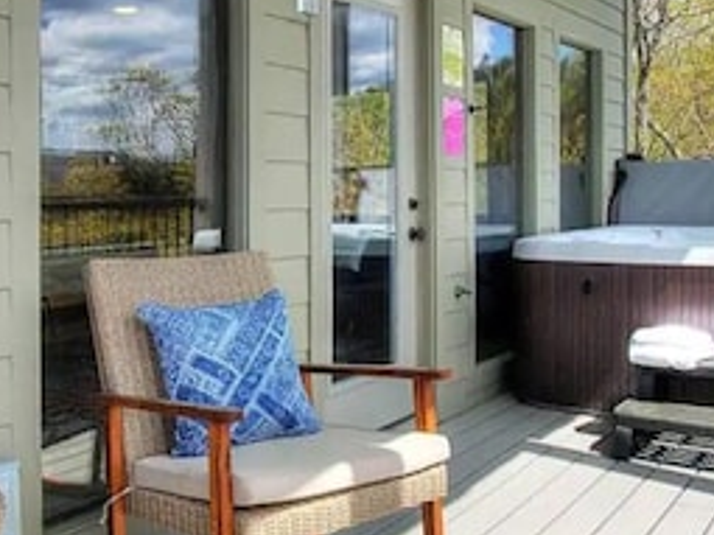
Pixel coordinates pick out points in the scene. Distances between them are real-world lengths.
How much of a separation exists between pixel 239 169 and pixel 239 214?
148mm

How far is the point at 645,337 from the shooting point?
4276 millimetres

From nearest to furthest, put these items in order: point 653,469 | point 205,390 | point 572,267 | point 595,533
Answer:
point 205,390, point 595,533, point 653,469, point 572,267

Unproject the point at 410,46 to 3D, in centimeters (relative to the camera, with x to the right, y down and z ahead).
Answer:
(22, -98, 444)

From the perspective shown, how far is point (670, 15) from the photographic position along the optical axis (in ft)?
35.1

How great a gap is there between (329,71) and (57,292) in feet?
4.92

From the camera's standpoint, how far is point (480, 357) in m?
5.06

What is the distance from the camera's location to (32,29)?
2.47 meters

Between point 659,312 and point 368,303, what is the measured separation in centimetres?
133

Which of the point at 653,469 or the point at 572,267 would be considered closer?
the point at 653,469

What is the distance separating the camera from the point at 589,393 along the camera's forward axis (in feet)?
15.6

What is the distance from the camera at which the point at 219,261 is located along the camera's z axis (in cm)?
289

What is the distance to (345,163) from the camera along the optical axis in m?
4.00

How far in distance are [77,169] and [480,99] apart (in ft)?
8.98

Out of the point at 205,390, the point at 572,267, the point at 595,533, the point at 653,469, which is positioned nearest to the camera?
the point at 205,390

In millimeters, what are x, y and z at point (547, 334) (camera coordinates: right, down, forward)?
(902, 326, 4866)

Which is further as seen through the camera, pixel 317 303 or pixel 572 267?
pixel 572 267

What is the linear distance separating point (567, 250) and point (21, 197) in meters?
3.01

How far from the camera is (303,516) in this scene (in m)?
2.16

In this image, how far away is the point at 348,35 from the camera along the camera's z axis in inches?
157

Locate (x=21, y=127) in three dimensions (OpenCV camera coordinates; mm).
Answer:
(-852, -354, 2433)

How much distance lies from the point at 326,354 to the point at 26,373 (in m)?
1.44
